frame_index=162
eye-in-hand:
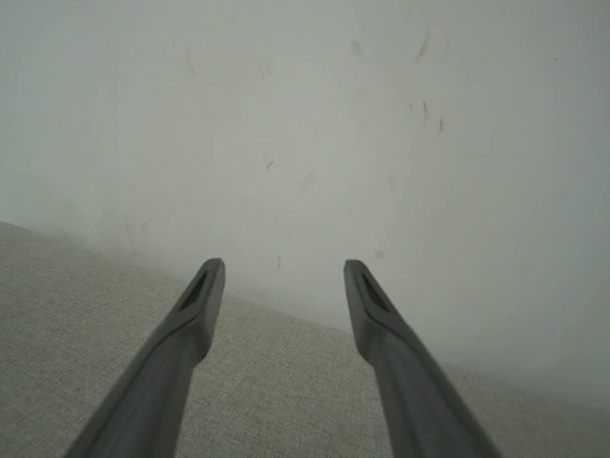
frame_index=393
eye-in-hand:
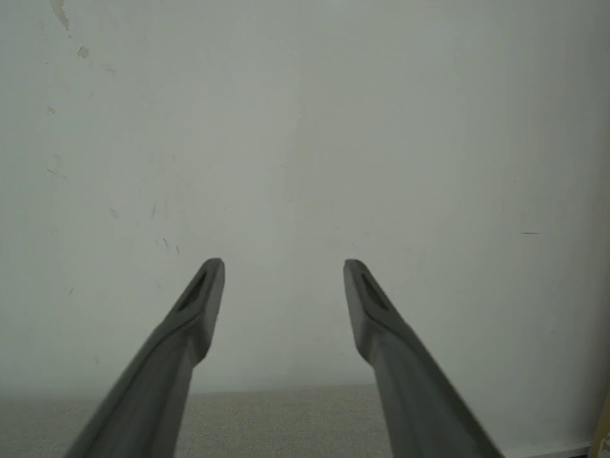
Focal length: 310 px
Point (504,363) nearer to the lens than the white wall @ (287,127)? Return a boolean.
False
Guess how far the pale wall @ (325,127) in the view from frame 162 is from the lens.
Approximately 335 mm.
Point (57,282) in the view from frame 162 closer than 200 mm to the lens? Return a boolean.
False
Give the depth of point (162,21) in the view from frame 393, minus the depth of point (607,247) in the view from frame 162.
147 mm.
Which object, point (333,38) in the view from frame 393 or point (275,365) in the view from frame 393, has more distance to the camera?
Point (275,365) in the view from frame 393.
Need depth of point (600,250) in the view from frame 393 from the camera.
Approximately 620 mm.
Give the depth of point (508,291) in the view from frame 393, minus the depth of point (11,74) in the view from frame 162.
153 mm.
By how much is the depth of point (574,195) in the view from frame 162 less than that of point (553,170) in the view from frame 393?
286 mm.
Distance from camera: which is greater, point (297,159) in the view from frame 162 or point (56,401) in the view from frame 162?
Point (297,159) in the view from frame 162.
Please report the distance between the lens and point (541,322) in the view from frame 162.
Approximately 335 mm.
